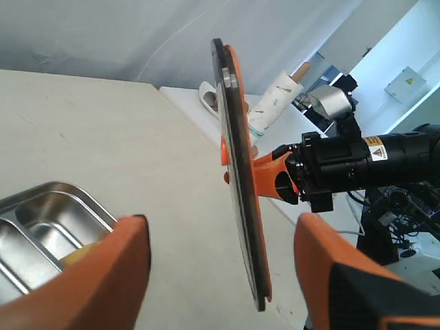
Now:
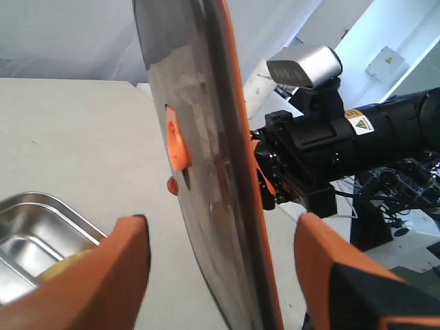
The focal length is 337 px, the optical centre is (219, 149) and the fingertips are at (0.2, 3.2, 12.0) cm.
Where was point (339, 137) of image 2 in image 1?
[353, 157]
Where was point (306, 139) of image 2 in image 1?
[327, 155]
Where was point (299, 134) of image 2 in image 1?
[322, 151]
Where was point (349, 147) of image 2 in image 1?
[364, 168]
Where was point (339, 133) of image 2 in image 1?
[354, 154]
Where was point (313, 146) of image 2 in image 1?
[331, 161]
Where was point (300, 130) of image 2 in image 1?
[323, 148]
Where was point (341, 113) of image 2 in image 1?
[358, 139]
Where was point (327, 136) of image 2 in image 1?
[344, 155]
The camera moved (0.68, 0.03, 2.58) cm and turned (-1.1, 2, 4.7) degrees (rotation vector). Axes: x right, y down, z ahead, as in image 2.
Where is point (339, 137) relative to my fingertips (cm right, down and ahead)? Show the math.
Match in image 1: (353, 157)
Lens distortion: small
Corrected for the turn = (353, 157) rotated by (1.1, -2, -4.7) degrees = (340, 140)
Parallax in y = 140 − 137 = 3 px, too small to triangulate
Depth by eye ≈ 31.4 cm
Right of the camera = (x − centre x) × depth / focal length = (339 − 219) × 31.4 / 337 = 11.2 cm
Down from the camera = (y − centre y) × depth / focal length = (137 − 149) × 31.4 / 337 = -1.1 cm
Offset = (right, down, depth) − fingertips = (11.2, -1.1, 31.4) − (0.2, 3.2, 12.0) = (11.0, -4.3, 19.4) cm
Between the fingers? no
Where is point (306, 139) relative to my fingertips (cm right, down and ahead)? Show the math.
Match in image 1: (327, 155)
Lens distortion: small
Corrected for the turn = (327, 155) rotated by (1.1, -2, -4.7) degrees = (314, 140)
Parallax in x = 314 − 306 = 8 px, too small to triangulate
Depth by eye ≈ 31.8 cm
Right of the camera = (x − centre x) × depth / focal length = (306 − 219) × 31.8 / 337 = 8.2 cm
Down from the camera = (y − centre y) × depth / focal length = (139 − 149) × 31.8 / 337 = -0.9 cm
Offset = (right, down, depth) − fingertips = (8.2, -0.9, 31.8) − (0.2, 3.2, 12.0) = (8.0, -4.1, 19.8) cm
Between the fingers? no
